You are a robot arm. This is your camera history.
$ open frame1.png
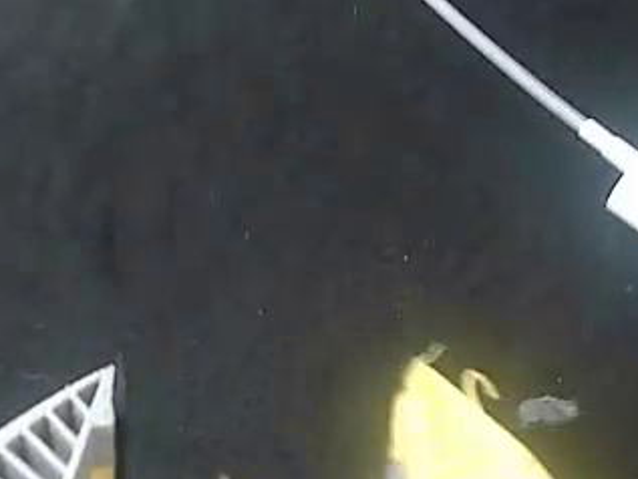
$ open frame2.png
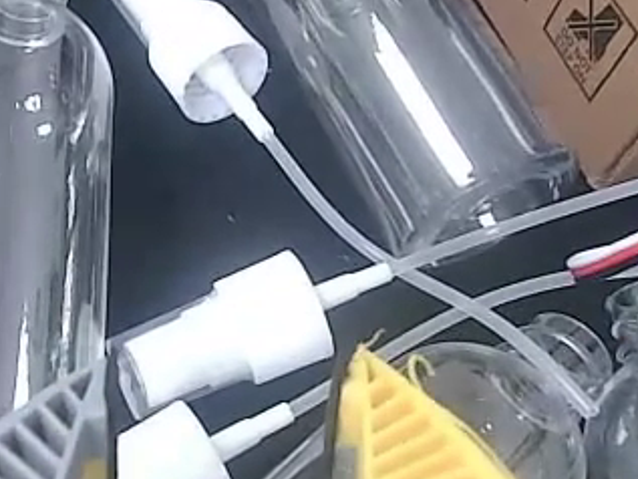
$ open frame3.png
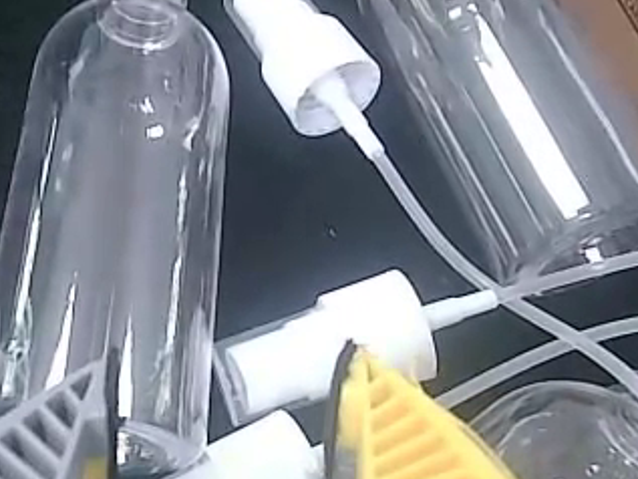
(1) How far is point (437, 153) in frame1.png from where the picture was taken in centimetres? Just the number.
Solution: 26
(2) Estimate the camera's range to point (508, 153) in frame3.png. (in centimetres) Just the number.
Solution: 21
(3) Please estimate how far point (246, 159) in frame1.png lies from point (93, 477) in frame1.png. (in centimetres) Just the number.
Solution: 17
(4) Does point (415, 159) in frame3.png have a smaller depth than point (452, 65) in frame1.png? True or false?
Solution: true
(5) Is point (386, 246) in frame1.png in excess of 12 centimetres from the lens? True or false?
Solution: true
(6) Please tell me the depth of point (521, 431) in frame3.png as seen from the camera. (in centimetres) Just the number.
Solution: 17
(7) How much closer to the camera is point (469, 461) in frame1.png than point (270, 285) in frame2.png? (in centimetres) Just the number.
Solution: 8
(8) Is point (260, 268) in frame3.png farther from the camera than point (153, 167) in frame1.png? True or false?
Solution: false
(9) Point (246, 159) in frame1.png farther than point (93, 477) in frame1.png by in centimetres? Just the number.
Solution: 16
